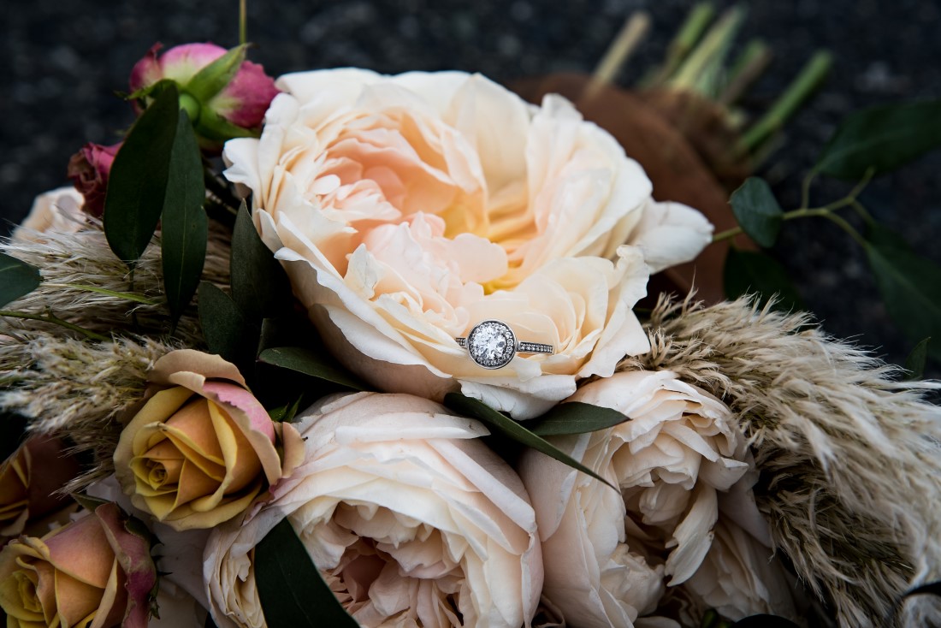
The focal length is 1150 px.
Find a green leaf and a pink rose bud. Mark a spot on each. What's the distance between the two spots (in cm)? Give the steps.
Green leaf: pixel (182, 221), depth ≈ 23.5 cm
Pink rose bud: pixel (210, 86), depth ≈ 25.0 cm
Difference across the image ≈ 3.0 cm
Depth difference = 25.0 − 23.5 = 1.5 cm
Straight-line distance = √(difference across the image² + depth difference²) = √(3.0² + 1.5²) = 3.4 cm
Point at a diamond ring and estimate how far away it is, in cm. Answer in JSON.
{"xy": [497, 345], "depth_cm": 22.1}
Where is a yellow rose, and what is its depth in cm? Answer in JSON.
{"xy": [200, 443], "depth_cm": 21.1}
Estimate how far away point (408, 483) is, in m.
0.21
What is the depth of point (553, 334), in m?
0.23
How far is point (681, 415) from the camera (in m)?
0.23
